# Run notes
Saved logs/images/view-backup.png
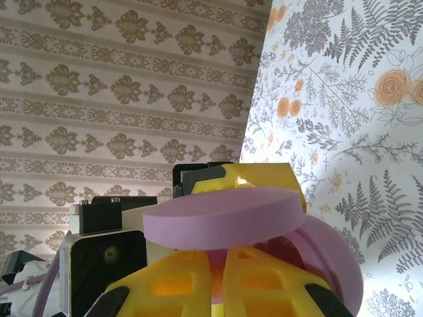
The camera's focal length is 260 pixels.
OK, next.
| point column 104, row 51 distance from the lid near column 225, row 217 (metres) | 0.633 |
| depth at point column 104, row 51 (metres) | 0.583 |
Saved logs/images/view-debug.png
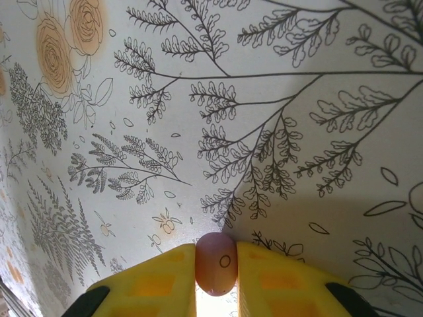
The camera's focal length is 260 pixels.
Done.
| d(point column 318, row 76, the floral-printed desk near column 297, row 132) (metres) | 0.015 |
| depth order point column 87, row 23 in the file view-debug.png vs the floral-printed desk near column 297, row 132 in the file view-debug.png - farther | point column 87, row 23 in the file view-debug.png |
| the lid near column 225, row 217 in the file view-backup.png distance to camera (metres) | 0.061 |
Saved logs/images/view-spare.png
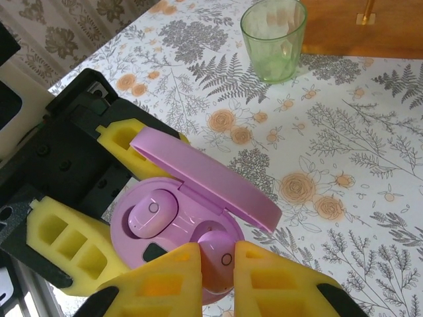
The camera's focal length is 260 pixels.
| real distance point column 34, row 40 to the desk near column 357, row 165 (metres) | 0.648 |
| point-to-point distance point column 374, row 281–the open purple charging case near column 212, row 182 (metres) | 0.251 |
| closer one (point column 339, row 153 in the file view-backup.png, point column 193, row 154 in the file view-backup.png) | point column 339, row 153 in the file view-backup.png |
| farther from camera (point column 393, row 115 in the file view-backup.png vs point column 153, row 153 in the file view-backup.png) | point column 153, row 153 in the file view-backup.png |
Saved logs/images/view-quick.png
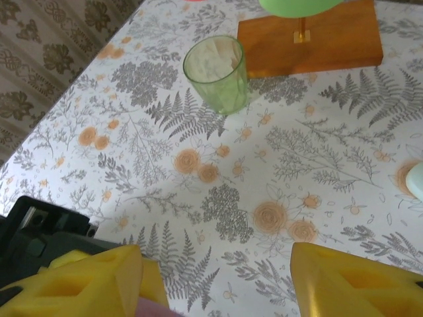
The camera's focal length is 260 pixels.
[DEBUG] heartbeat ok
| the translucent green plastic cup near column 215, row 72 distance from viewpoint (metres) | 0.380 |
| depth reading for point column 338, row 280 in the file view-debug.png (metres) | 0.072 |
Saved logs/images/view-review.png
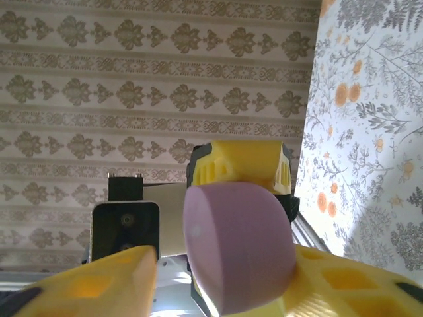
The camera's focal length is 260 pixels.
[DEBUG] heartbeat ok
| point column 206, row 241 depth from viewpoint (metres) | 0.075 |
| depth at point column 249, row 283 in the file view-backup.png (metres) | 0.072 |
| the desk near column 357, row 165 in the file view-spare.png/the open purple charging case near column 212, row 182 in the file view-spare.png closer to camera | open purple charging case |
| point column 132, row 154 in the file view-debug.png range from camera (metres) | 0.119 |
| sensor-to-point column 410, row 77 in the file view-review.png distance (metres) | 0.294 |
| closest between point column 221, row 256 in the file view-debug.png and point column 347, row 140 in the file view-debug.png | point column 347, row 140 in the file view-debug.png |
